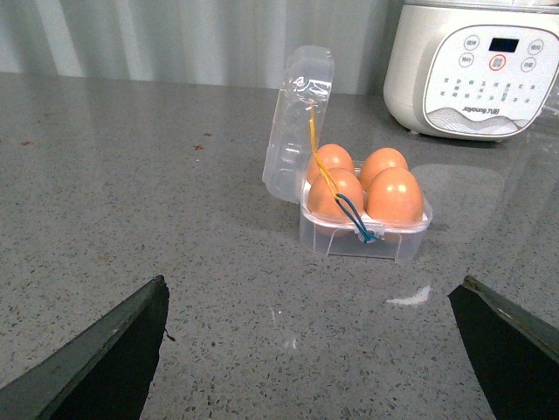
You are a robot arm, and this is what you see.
Input: Seen from the reverse side of a transparent slide of this photo, which side of the smooth orange-brown egg at pixel (334,157) is the white kitchen appliance at pixel (472,73) on: left or right?
Output: left
Input: Which direction, as seen by the camera, would carry the smooth orange-brown egg at pixel (334,157) toward the white kitchen appliance at pixel (472,73) rather than away from it: left or right?
Output: right
Input: Of the statements the smooth orange-brown egg at pixel (334,157) is nearer or the white kitchen appliance at pixel (472,73) is nearer, regarding closeness to the lens, which one is an error?
Output: the white kitchen appliance is nearer
Input: Suppose the gripper picks items starting from the bottom of the frame and working up. Which of the white kitchen appliance at pixel (472,73) or the smooth orange-brown egg at pixel (334,157) does it pick second?
Output: the white kitchen appliance
Input: Suppose the white kitchen appliance at pixel (472,73) and the smooth orange-brown egg at pixel (334,157) were aligned directly in front of the lens, one behind the other. Which would hide the other, the smooth orange-brown egg at pixel (334,157) or the white kitchen appliance at pixel (472,73)?
Output: the smooth orange-brown egg
